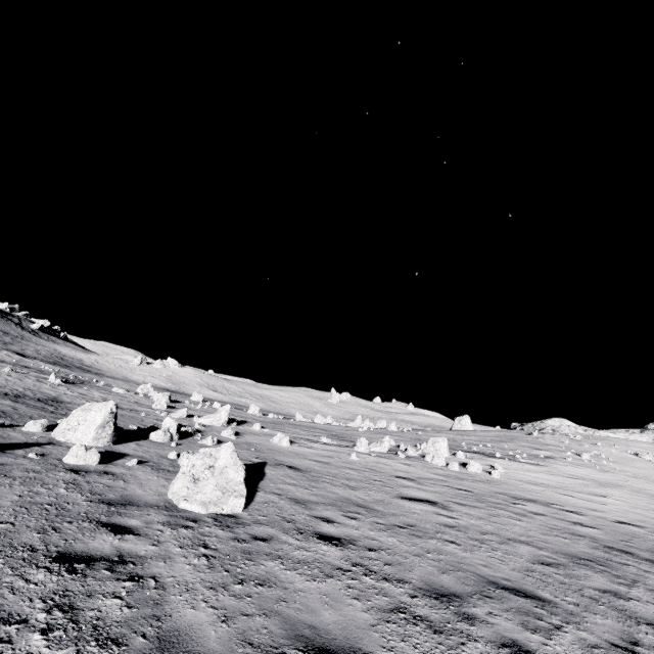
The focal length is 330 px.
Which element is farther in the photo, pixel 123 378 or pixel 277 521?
pixel 123 378

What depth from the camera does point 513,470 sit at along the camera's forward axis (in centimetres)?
1975

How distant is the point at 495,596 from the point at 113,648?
18.2 feet

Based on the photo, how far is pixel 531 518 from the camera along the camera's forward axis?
1092 cm

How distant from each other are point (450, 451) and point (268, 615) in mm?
22608

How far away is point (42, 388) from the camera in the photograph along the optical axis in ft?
66.3

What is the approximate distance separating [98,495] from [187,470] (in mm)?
1664

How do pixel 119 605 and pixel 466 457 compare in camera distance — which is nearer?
pixel 119 605

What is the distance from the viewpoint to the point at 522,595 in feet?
18.5

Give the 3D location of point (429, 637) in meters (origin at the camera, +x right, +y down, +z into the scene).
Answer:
(1.27, 3.85, 4.05)

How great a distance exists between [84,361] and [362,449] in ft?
232

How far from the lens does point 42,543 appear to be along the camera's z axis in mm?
4371

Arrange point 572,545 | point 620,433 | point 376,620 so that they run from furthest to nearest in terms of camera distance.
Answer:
point 620,433
point 572,545
point 376,620

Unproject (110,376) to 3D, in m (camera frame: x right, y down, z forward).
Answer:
(-36.56, 8.38, 55.31)

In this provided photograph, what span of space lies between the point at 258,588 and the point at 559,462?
29.5m

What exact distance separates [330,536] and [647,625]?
17.7 ft

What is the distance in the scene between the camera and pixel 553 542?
8.97 metres

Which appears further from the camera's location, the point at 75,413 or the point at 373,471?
the point at 373,471

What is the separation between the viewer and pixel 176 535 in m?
5.33

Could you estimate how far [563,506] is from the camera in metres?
13.3

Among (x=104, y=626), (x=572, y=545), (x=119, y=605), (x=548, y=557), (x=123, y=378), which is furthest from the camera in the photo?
(x=123, y=378)

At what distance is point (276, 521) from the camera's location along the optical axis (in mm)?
6785

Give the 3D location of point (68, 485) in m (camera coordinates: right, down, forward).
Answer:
(-5.11, 3.15, 6.48)
